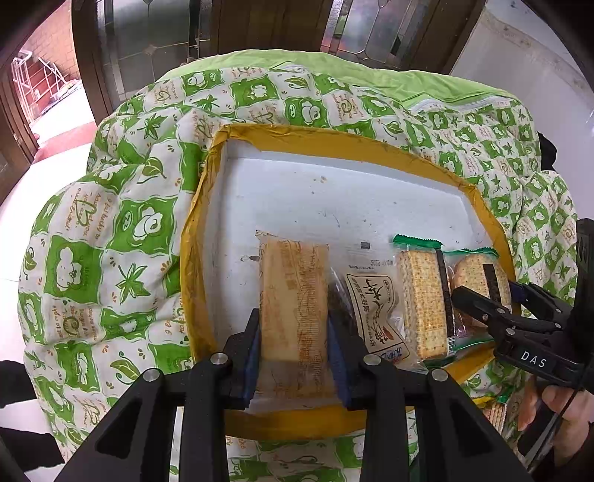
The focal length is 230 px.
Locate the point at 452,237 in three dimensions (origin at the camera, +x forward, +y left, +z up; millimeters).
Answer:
(210, -171, 6)

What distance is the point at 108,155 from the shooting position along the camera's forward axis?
148 millimetres

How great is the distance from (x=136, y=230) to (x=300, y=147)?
13.6cm

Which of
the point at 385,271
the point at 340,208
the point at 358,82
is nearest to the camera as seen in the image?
the point at 385,271

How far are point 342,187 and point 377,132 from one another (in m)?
0.08

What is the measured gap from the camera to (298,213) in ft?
0.56

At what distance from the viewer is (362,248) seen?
0.17 metres

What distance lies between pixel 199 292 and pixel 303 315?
52mm

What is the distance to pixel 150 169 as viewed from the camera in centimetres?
12.0

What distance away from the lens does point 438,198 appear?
227mm

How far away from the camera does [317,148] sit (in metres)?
0.18

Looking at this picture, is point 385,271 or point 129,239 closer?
point 129,239

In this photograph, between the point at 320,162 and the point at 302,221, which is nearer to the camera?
the point at 302,221

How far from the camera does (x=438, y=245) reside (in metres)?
0.17

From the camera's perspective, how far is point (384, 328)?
11.5 centimetres

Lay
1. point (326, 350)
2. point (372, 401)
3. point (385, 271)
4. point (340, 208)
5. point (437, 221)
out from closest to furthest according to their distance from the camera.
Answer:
1. point (372, 401)
2. point (326, 350)
3. point (385, 271)
4. point (340, 208)
5. point (437, 221)

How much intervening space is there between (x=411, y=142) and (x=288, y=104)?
140mm

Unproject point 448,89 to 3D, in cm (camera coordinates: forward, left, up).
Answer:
(31.5, -31.2, 31.9)

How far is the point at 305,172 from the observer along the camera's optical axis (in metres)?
0.19

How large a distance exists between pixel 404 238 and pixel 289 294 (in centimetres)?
11.2

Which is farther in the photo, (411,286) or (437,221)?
(437,221)

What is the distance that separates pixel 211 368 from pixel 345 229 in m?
0.14

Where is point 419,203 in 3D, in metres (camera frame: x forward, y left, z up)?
(0.214, -0.128, 0.041)
